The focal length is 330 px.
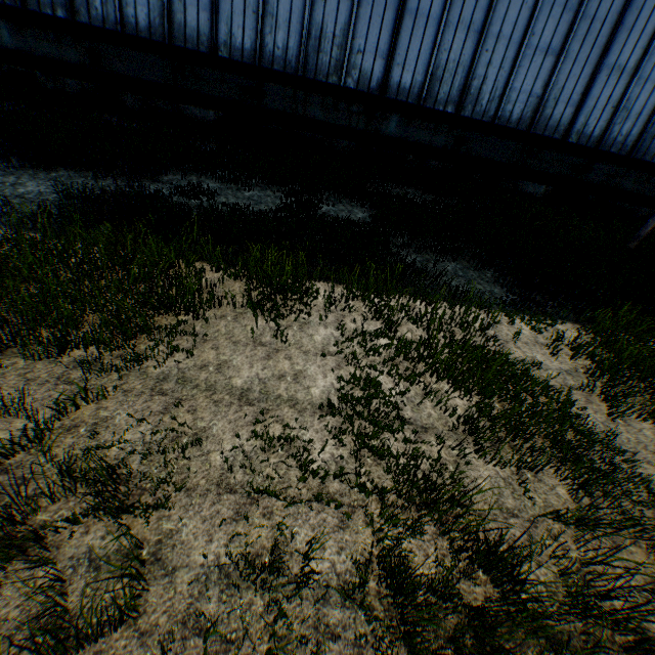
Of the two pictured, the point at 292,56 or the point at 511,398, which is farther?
the point at 292,56

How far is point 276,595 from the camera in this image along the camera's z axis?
2406 mm

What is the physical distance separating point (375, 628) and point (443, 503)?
119cm

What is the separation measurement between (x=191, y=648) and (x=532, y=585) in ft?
8.84

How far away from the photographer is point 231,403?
12.7ft

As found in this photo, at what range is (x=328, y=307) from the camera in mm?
5188

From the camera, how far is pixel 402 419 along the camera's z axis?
13.3ft

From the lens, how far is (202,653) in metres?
2.35

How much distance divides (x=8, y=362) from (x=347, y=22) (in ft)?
42.9

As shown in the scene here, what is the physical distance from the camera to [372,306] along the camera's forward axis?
557 centimetres

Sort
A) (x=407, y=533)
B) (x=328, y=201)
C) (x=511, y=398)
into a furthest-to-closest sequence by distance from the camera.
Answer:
(x=328, y=201) > (x=511, y=398) > (x=407, y=533)

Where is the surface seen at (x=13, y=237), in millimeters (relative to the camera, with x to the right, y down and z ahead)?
(-4898, -1398, 5113)

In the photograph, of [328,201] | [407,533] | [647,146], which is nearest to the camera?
[407,533]

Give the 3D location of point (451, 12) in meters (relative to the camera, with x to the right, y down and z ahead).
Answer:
(4.02, -10.17, 10.59)

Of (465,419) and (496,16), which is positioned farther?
(496,16)

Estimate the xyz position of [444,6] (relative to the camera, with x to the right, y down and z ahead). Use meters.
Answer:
(3.76, -10.29, 10.51)

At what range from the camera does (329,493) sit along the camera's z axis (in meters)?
3.34

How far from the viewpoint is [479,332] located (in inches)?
234

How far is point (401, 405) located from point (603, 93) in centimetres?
1500

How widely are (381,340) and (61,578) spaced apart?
433cm

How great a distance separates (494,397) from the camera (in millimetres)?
4801

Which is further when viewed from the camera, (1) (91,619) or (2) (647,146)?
(2) (647,146)

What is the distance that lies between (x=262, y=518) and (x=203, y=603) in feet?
2.37
